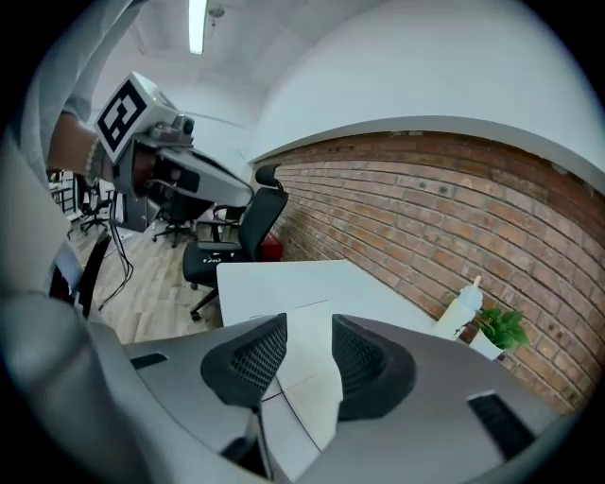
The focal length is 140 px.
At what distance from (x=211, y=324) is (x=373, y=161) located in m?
1.543

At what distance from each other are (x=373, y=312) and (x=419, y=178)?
0.570 m

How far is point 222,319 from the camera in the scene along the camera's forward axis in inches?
9.60

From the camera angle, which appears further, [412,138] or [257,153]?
[257,153]

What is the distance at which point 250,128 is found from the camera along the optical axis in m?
2.596

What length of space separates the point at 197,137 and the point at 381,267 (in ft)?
11.963

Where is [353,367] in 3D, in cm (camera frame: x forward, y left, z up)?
(7.4, -3.4, -8.4)

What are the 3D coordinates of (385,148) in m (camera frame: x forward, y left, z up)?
(0.596, -0.426, 0.485)

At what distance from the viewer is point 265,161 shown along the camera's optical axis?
2.214 metres

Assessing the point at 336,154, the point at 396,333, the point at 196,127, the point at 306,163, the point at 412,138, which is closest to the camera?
the point at 396,333

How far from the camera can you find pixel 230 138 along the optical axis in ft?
8.048

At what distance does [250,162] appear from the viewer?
2670mm

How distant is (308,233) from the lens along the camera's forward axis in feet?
3.574

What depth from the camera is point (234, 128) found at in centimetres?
241.1

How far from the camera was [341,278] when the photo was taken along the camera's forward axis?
21.82 inches

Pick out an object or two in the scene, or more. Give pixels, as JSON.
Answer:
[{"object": "pot", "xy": [485, 345]}]

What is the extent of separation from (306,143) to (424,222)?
1083 millimetres

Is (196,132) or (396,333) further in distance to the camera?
(196,132)
